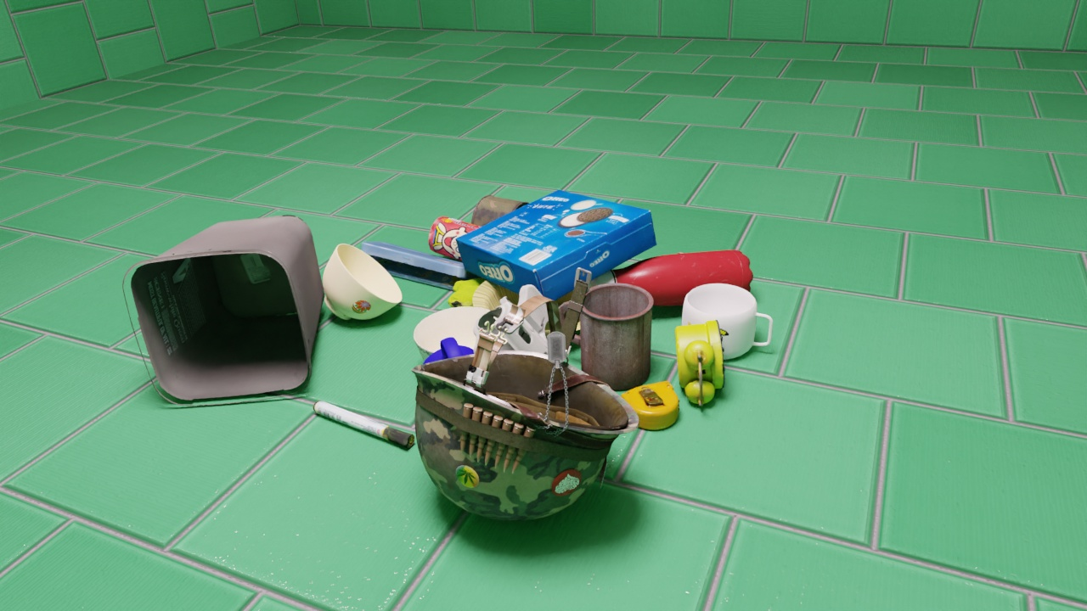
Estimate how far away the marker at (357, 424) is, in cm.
90.3
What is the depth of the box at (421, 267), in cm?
125.1
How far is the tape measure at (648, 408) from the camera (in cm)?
89.6
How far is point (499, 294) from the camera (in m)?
1.070
